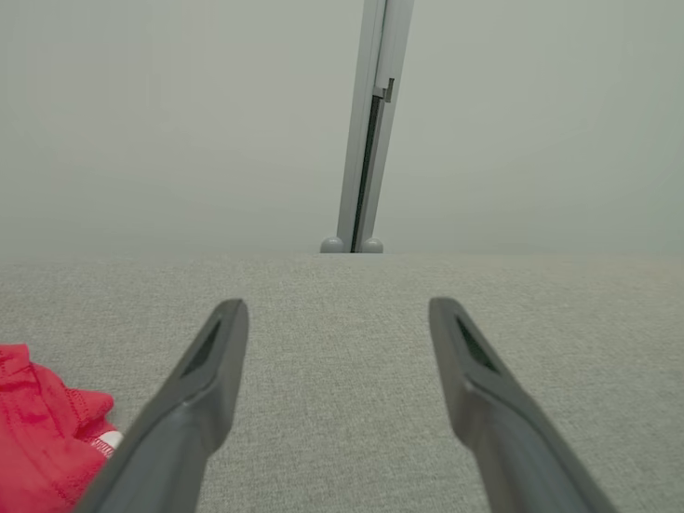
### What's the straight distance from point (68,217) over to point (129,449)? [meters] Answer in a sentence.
Point (68,217) and point (129,449) are 0.721 meters apart.

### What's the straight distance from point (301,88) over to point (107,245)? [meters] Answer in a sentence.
Point (301,88) and point (107,245) are 0.380 meters apart.

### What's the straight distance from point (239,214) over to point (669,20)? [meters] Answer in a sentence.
Point (239,214) and point (669,20) are 0.755 meters apart.

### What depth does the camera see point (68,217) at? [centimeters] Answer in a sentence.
Point (68,217) sits 68.0 centimeters from the camera.

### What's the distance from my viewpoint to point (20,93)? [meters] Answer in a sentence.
Point (20,93) sits 0.594 meters from the camera.

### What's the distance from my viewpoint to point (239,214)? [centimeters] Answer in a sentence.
From the lens, point (239,214) is about 73.5 centimeters away.

